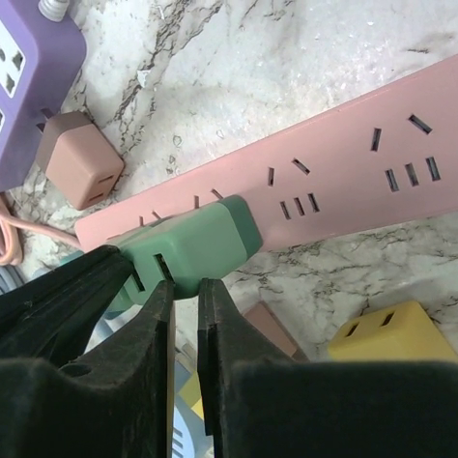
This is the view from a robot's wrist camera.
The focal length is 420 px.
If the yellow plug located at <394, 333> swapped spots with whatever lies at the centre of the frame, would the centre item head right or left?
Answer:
Right
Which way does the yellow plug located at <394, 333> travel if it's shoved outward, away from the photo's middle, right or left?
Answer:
Right
